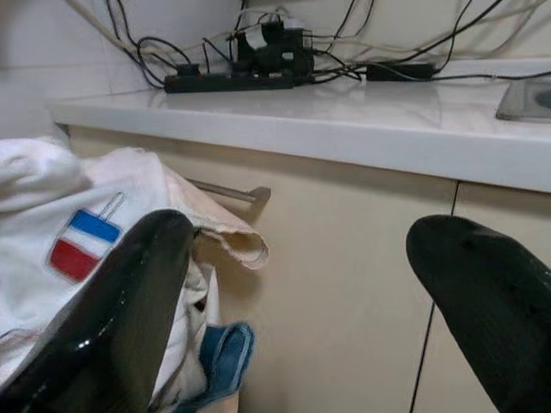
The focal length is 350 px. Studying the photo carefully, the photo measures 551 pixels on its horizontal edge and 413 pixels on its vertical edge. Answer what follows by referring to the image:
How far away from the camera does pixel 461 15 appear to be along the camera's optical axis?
2.035 feet

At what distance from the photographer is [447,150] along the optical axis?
0.812ft

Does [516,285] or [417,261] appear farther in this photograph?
[417,261]

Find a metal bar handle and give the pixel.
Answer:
(227,191)

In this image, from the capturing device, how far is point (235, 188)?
1.325ft

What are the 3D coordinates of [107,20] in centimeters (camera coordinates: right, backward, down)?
(-30.2, -62.9, -32.8)

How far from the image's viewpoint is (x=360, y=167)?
0.298 meters

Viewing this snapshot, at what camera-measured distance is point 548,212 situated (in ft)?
0.741

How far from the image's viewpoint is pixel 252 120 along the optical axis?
0.349 metres

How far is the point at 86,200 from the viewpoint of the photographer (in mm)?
236

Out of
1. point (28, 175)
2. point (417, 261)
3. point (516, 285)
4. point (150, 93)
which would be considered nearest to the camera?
point (516, 285)

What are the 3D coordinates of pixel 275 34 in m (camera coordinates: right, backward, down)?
(0.003, -0.720, -0.346)

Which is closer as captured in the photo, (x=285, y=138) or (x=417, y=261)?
(x=417, y=261)

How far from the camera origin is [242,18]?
86.2cm

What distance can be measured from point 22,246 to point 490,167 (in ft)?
0.991

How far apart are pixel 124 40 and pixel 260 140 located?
0.477 meters

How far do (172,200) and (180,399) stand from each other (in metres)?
0.141

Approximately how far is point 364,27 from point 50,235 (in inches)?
28.55
